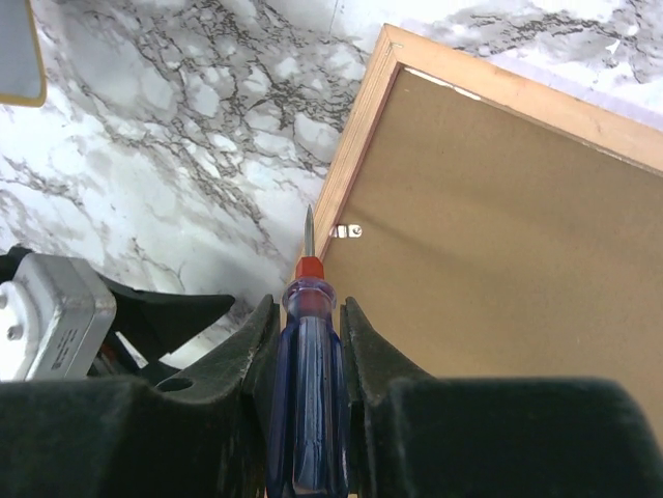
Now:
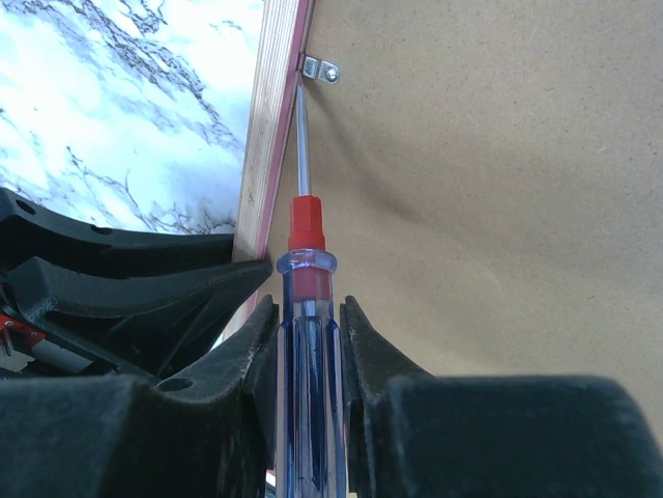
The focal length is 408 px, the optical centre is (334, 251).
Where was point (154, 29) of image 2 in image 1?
[232, 175]
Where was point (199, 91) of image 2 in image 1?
[257, 219]
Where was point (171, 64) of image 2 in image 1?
[239, 199]
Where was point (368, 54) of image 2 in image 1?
[383, 221]
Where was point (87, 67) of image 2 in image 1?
[169, 188]
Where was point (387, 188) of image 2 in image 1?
[388, 302]
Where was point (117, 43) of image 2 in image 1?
[199, 178]
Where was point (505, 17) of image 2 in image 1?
[466, 216]
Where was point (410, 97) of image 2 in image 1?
[408, 249]
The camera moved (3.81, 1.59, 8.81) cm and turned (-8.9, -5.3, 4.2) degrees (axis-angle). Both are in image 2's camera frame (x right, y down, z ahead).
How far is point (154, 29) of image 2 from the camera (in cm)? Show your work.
Match in image 1: (232, 175)
Lens distortion: small
With the camera's turn undone = (232, 175) rotated by (8.9, 5.3, -4.2) degrees = (260, 116)
Shift in x = 260 - 154 = 106 px
Pixels from centre = 260 - 334 = -74 px
Depth = (focal length * move right - pixels from centre * move ahead) / shift = (408 * 3.81 - (-74) * 8.81) / 106 = (1554.48 - (-651.94)) / 106 = 2206.42 / 106 = 20.8 cm
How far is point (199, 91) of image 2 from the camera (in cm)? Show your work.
Match in image 1: (257, 219)
Lens distortion: small
With the camera's turn undone = (257, 219) rotated by (8.9, 5.3, -4.2) degrees = (290, 159)
Shift in x = 290 - 199 = 91 px
Pixels from centre = 290 - 334 = -44 px
Depth = (focal length * move right - pixels from centre * move ahead) / shift = (408 * 3.81 - (-44) * 8.81) / 91 = (1554.48 - (-387.64)) / 91 = 1942.12 / 91 = 21.3 cm
